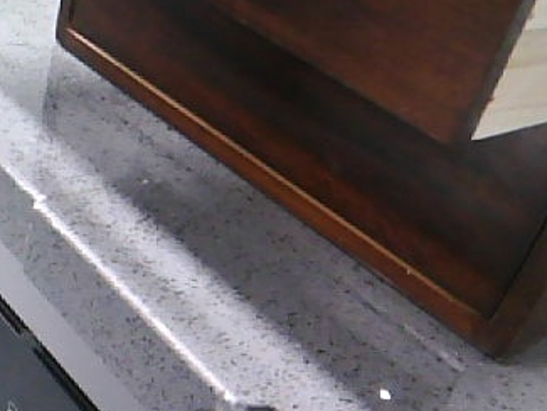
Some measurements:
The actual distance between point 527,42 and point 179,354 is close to 164mm.
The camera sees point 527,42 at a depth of 242mm.
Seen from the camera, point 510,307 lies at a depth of 357mm.
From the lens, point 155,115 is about 489mm away.
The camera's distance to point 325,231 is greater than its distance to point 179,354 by 98mm.
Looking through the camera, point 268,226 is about 410mm away.
